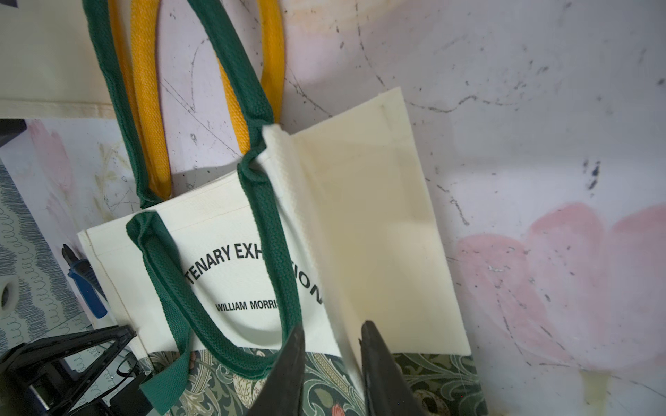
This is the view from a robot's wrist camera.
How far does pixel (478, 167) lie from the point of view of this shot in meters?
0.129 m
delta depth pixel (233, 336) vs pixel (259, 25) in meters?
0.073 m
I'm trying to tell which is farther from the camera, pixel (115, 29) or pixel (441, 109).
Pixel (115, 29)
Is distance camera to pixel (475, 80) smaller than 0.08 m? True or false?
False
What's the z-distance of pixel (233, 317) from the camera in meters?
0.224 m
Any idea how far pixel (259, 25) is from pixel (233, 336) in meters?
0.249 m
